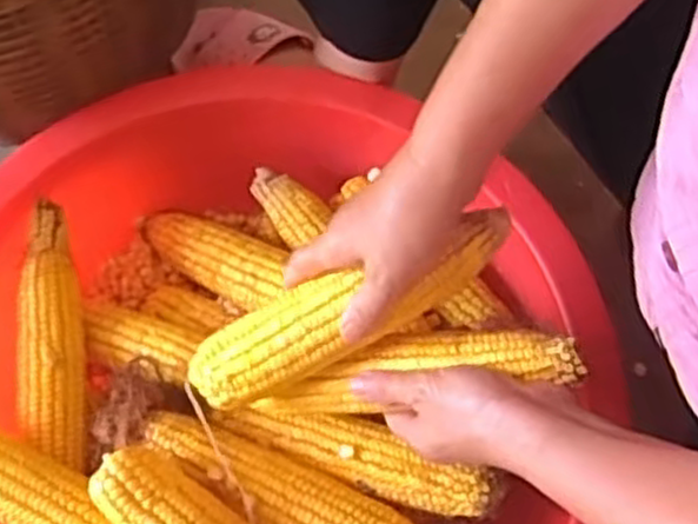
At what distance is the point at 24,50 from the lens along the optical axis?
583 millimetres

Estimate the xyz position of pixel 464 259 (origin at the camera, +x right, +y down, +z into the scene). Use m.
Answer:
(0.064, -0.001, 0.495)

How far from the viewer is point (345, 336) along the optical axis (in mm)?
496

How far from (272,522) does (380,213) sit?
237 mm

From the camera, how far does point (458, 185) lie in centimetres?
43.6

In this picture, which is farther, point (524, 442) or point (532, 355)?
point (532, 355)

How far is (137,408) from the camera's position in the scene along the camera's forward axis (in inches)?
23.84

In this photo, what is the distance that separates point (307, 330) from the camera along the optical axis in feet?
1.68

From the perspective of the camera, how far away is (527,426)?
17.54 inches

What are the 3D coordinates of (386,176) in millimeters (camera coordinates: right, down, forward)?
(20, -46, 464)

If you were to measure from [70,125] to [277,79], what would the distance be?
0.552 ft

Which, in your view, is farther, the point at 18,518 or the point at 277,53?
the point at 277,53

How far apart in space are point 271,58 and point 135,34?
0.17 meters

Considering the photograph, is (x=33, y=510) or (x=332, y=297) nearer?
(x=332, y=297)

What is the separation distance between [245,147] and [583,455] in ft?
1.36

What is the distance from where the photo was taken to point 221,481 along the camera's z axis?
1.913ft

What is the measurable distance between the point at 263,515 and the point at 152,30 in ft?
1.22

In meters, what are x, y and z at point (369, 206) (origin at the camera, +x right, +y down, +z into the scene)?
(0.010, -0.030, 0.470)

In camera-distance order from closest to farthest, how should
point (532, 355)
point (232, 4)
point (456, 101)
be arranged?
1. point (456, 101)
2. point (532, 355)
3. point (232, 4)

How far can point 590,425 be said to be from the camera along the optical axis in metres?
0.44

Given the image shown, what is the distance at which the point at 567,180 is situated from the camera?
0.82 metres

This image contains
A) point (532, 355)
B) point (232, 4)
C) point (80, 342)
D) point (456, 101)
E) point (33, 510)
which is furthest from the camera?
point (232, 4)

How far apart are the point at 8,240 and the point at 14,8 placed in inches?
7.52
